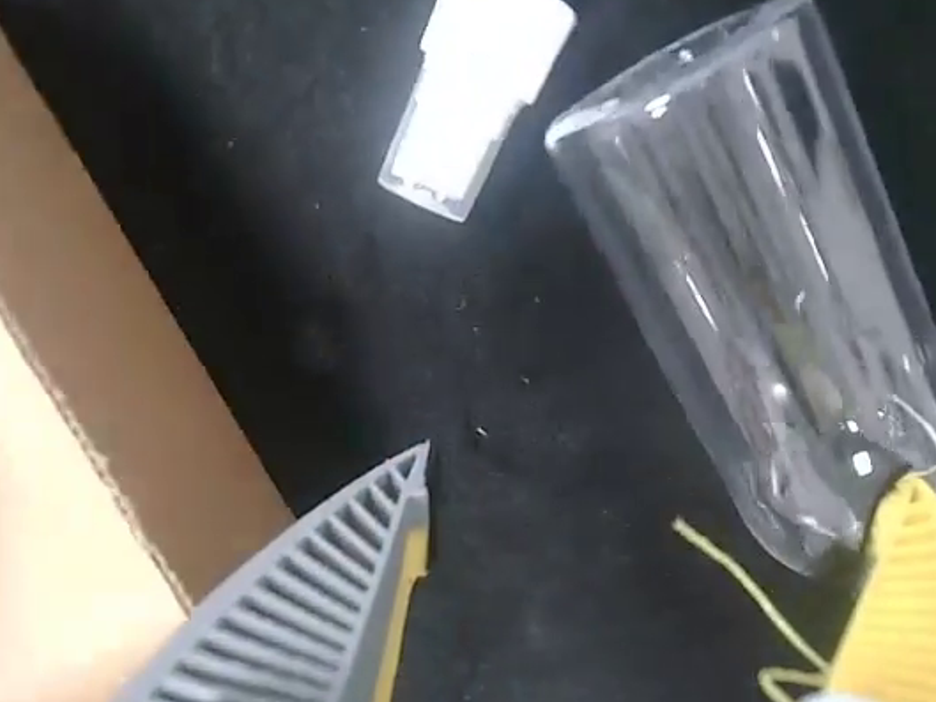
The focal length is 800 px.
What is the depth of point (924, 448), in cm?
15.9
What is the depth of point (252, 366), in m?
0.173
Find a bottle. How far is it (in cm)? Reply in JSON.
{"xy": [774, 278], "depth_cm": 15.3}
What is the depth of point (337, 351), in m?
0.171
